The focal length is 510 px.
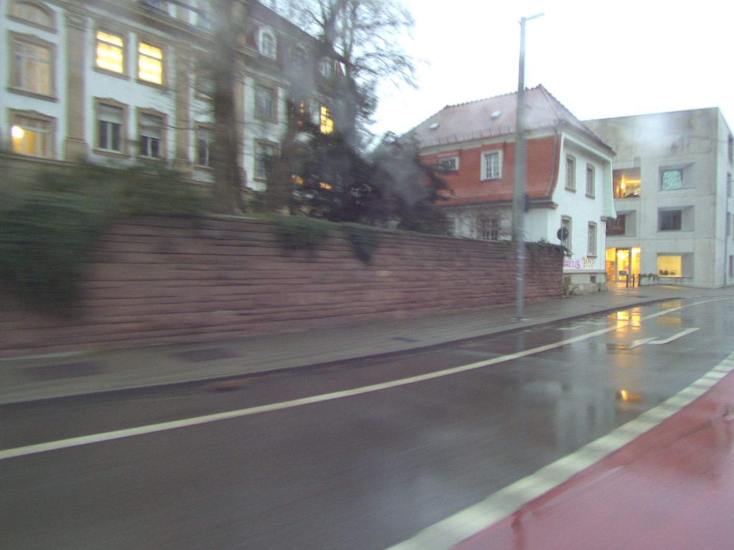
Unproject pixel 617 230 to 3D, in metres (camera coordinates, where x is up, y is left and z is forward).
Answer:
(3.98, -23.34, 46.23)

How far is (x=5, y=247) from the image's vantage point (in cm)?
818

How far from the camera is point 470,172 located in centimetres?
2681

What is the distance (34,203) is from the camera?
844 cm

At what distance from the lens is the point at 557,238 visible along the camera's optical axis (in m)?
24.4

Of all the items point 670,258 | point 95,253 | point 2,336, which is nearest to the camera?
point 2,336

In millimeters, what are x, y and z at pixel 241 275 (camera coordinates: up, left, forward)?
(-18, 2537, 10720)

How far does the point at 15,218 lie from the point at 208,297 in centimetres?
329

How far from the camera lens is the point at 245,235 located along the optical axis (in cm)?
1074

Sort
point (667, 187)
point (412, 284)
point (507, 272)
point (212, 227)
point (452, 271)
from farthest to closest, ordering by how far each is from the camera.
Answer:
1. point (667, 187)
2. point (507, 272)
3. point (452, 271)
4. point (412, 284)
5. point (212, 227)

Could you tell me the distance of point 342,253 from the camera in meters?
12.6

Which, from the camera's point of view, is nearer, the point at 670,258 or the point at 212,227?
the point at 212,227

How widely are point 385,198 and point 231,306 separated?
758 centimetres

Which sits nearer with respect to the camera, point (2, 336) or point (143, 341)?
point (2, 336)

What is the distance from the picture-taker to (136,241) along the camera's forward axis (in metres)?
9.43

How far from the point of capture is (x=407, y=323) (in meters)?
13.0

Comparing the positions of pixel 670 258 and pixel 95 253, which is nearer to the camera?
pixel 95 253

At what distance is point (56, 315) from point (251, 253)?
357 cm

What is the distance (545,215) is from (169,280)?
61.1 ft

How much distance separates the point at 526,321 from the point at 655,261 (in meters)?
33.1

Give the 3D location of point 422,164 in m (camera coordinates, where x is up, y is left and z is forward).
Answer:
(3.80, -2.03, 18.26)

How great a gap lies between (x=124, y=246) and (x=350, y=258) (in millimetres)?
5189

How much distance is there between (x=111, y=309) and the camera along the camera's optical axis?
923 cm
